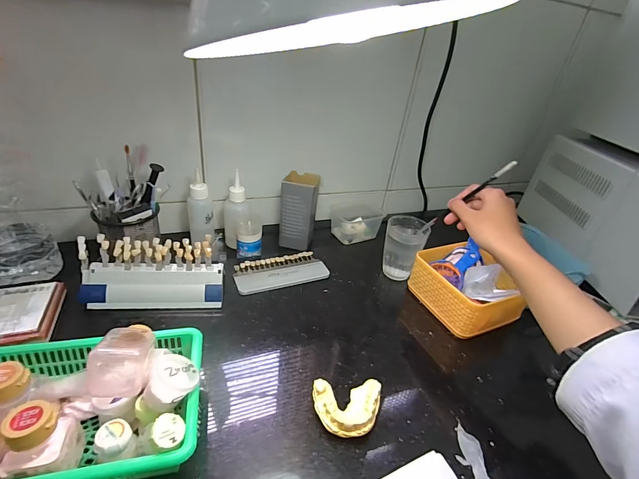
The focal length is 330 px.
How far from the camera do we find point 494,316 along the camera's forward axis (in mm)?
456

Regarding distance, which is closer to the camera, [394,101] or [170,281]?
[170,281]

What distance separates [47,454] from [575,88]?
1017 mm

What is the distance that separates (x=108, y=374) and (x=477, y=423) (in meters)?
0.363

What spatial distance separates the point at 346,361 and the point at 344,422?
3.62 inches

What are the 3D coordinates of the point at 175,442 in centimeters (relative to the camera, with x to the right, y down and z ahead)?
(-10.9, 15.4, 25.0)

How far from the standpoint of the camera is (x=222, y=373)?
370 mm

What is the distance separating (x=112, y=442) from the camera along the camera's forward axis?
0.259 m

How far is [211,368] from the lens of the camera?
0.373 metres

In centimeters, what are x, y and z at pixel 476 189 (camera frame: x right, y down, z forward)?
(21.4, -6.9, 45.1)

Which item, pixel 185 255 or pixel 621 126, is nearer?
pixel 185 255

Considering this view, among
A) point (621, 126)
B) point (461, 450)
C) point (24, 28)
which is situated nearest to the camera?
point (461, 450)

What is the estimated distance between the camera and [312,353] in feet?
1.334

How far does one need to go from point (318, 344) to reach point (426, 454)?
164 millimetres

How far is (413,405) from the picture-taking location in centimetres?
36.1

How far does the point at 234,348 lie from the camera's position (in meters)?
0.403

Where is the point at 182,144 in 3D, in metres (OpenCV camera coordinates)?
(-0.232, -0.162, 0.561)

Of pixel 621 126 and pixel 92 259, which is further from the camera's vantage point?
pixel 621 126

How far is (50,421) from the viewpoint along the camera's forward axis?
0.246 metres

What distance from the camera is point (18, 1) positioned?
37.6 cm

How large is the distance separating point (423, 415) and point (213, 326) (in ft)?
0.890

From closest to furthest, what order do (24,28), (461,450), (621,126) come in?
(461,450)
(24,28)
(621,126)

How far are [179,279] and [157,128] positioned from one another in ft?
0.850
